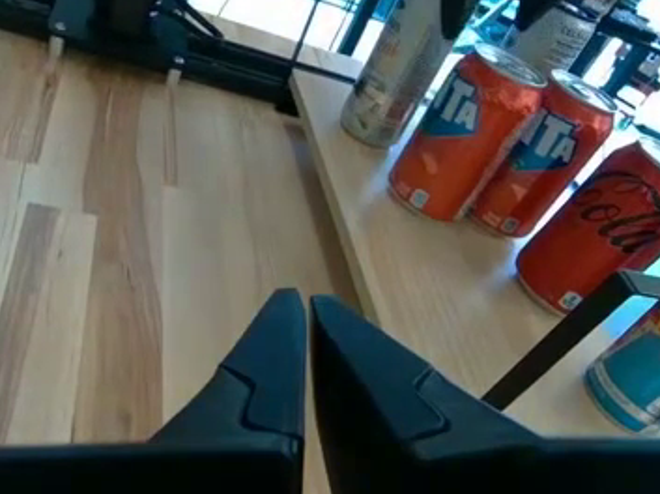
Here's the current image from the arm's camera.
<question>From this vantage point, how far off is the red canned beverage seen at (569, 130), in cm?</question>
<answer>41.6</answer>
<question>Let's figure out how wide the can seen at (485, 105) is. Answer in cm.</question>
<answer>6.3</answer>
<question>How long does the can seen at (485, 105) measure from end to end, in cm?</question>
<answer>12.4</answer>
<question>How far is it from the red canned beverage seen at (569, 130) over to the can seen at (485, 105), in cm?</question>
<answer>6.6</answer>
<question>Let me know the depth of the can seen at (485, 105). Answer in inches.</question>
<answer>15.9</answer>
